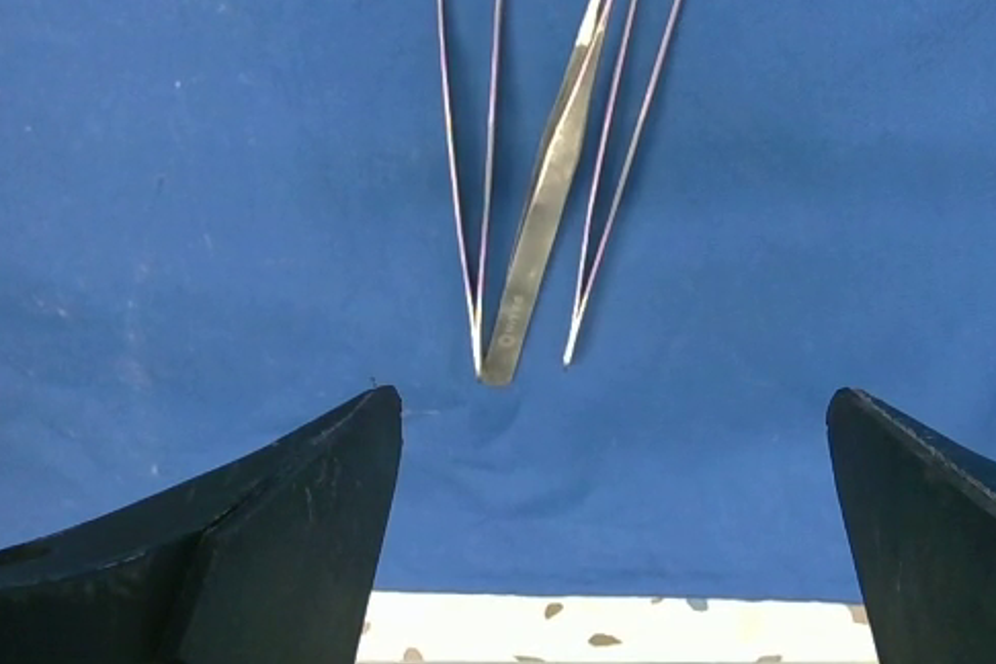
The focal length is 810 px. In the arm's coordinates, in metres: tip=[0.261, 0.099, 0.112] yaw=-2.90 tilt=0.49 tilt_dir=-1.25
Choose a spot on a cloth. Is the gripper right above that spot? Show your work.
Cloth: pixel (201, 228)
Where the gripper would land: (629, 252)
Offset right in the image ~ -0.126 m
Offset up in the image ~ 0.006 m
Image right, in the arm's axes = (cos(yaw), sin(yaw)) = (cos(-2.90), sin(-2.90)) = (-0.971, -0.239)
Image up, in the arm's axes = (-sin(yaw), cos(yaw)) = (0.239, -0.971)
Move = offset right * image right + offset up * image up = -0.126 * (-0.971, -0.239) + 0.006 * (0.239, -0.971) = (0.124, 0.024) m
Target = tip + move = (0.261, 0.099) + (0.124, 0.024) = (0.385, 0.123) m
Length of the move = sqrt(0.124**2 + 0.024**2) = 0.126 m
Lined up (within 0.02 m)? 0.126 >= 0.02, so no
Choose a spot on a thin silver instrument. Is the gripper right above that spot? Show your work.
Thin silver instrument: pixel (566, 130)
Where the gripper would land: (629, 252)
Offset right in the image ~ -0.018 m
Offset up in the image ~ 0.035 m
Image right, in the arm's axes = (cos(yaw), sin(yaw)) = (cos(-2.90), sin(-2.90)) = (-0.971, -0.239)
Image up, in the arm's axes = (-sin(yaw), cos(yaw)) = (0.239, -0.971)
Move = offset right * image right + offset up * image up = -0.018 * (-0.971, -0.239) + 0.035 * (0.239, -0.971) = (0.026, -0.030) m
Target = tip + move = (0.261, 0.099) + (0.026, -0.030) = (0.287, 0.069) m
Length of the move = sqrt(0.026**2 + (-0.030)**2) = 0.040 m
Lined up (within 0.02 m)? 0.040 >= 0.02, so no
